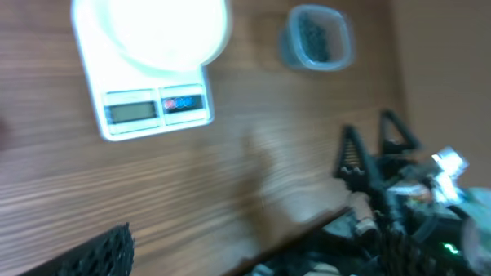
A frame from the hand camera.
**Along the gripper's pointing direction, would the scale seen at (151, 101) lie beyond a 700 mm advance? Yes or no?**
no

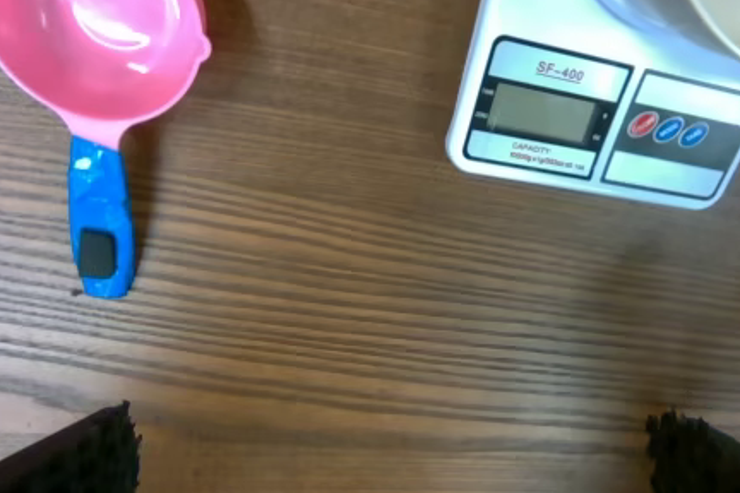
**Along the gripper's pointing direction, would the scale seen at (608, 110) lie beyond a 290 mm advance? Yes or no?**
no

